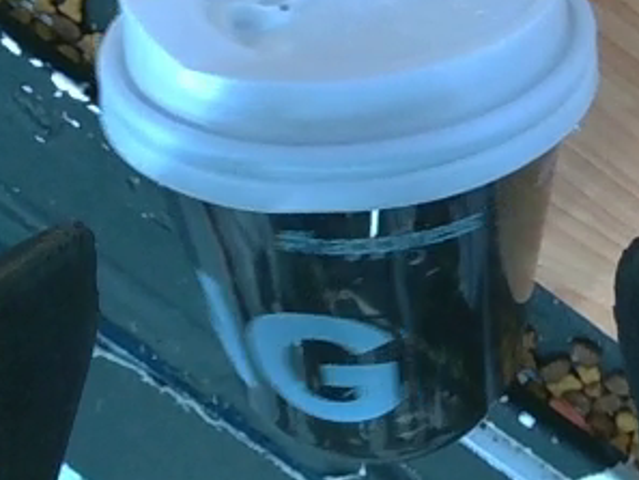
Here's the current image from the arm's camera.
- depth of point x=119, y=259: 26.7 cm
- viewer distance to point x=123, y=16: 16.4 cm
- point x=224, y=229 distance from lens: 16.3 cm
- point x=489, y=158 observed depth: 15.0 cm
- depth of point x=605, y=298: 23.2 cm
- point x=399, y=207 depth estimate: 15.1 cm
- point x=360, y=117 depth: 14.6 cm
